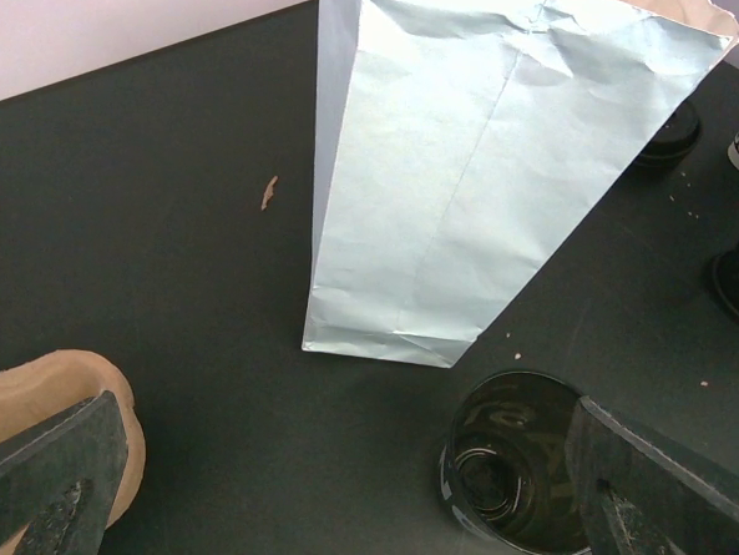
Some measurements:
Tell me the up/down offset of the paper bag near (494, 87) relative to the end effector's line of sight in the wrist image. Answer in a sentence.
Go 5.1 cm up.
How far would my fingertips travel in a straight line to get to the black cup near (507, 489)? Tell me briefly.
Something like 26.6 cm.
how far ahead of the gripper tips is the paper bag near (494, 87) along its axis
Tell me briefly.
11.1 cm more.
What direction, left or right, puts the gripper in line with the small brown crumb near (269, 190)? Tell me briefly.
Hmm, left.
Sideways, where's the paper bag near (494, 87) compared to the fingertips? Tell me briefly.
From here, 5.1 cm to the right.
